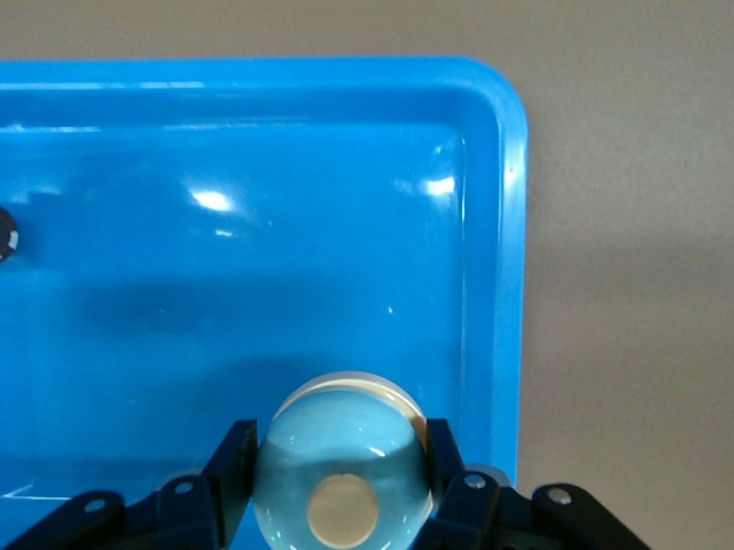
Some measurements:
- closer one (the pale blue bell at pixel (342, 453), point (669, 220)): the pale blue bell at pixel (342, 453)
- farther from lens, point (288, 262) or point (454, 78): point (288, 262)
- Distance (point (248, 199), the pale blue bell at pixel (342, 453)): 16 centimetres
- camera-to-point (248, 199) distance: 24 centimetres
- point (401, 293) depth estimate: 24 centimetres
- sensor-to-point (147, 126) distance: 24 centimetres
